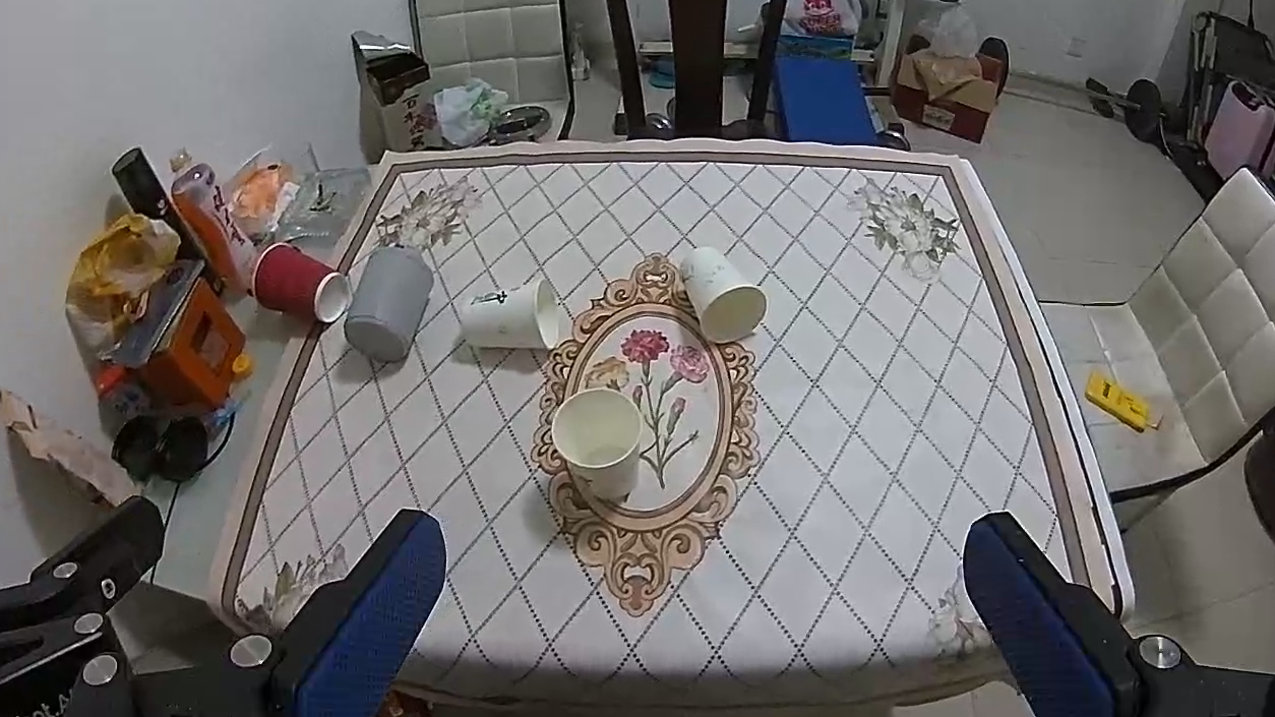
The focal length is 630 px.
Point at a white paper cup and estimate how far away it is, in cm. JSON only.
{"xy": [727, 304], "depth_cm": 62.5}
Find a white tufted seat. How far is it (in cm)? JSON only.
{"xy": [1241, 318], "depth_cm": 80.0}
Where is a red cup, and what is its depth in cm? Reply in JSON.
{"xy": [292, 282], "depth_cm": 62.7}
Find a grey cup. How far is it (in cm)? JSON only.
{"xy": [393, 291], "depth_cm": 61.3}
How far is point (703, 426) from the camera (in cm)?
59.9
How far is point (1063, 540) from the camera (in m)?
0.516
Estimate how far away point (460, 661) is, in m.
0.453
